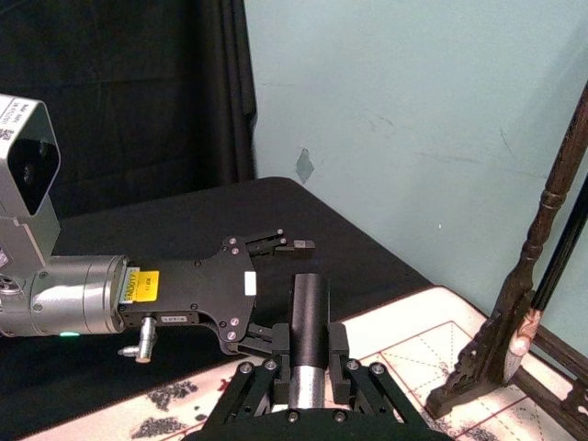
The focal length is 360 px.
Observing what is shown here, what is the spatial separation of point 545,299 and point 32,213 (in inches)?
12.47

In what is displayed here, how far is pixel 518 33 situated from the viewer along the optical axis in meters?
0.324

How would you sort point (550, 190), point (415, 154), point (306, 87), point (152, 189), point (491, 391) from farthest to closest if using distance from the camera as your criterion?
point (152, 189)
point (306, 87)
point (415, 154)
point (491, 391)
point (550, 190)

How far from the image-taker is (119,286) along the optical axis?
0.251 metres

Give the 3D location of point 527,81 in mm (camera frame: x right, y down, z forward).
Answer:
(215, -127, 327)

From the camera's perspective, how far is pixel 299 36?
24.87 inches

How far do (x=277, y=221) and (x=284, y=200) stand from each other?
82mm

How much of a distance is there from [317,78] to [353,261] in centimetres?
31.8

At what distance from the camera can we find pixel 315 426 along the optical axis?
106 mm

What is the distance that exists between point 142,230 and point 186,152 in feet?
1.125

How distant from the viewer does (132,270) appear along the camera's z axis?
266 mm

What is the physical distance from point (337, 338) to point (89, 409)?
286 mm

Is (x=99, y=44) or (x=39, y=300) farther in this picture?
(x=99, y=44)

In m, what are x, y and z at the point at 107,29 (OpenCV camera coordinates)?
(-0.366, -0.379, 0.711)

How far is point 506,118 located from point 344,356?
0.316 metres

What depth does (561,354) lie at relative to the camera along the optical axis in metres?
0.245

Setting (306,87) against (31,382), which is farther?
(306,87)

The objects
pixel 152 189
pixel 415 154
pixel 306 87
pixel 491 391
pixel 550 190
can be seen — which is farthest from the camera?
pixel 152 189

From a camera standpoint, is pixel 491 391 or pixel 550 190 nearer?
pixel 550 190

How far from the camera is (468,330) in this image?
1.293 ft

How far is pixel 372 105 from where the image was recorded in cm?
51.2

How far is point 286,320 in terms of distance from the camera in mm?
416

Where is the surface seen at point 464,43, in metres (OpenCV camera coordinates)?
(0.179, -0.184, 0.371)
